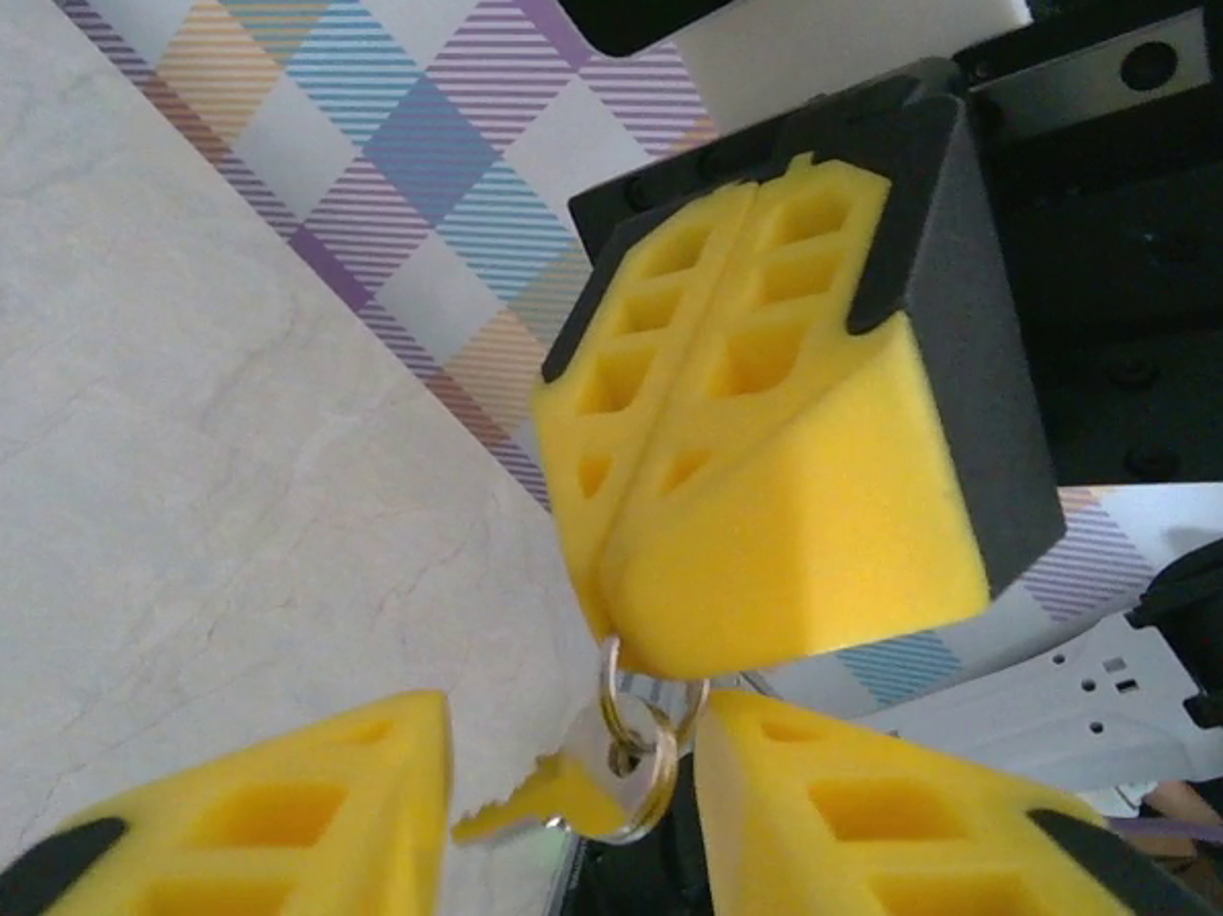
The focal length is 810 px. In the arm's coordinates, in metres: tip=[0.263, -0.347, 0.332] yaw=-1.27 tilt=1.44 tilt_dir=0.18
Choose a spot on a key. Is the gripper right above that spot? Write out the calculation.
Key: at (604, 792)
Where the gripper would land: (573, 731)
Error right in the image ≈ 0.002 m
Error up in the image ≈ -0.008 m
Image right, in the arm's axes = (cos(yaw), sin(yaw)) = (cos(-1.27), sin(-1.27)) = (0.296, -0.955)
Image up, in the arm's axes = (-sin(yaw), cos(yaw)) = (0.955, 0.296)
Move = error right · image right + error up · image up = 0.002 · (0.296, -0.955) + (-0.008) · (0.955, 0.296) = (-0.007, -0.004) m
Target = tip + move = (0.263, -0.347) + (-0.007, -0.004) = (0.256, -0.351) m
Distance to move = √((-0.007)² + (-0.004)²) = 0.008 m
Lined up (within 0.02 m)? 0.008 < 0.02, so yes
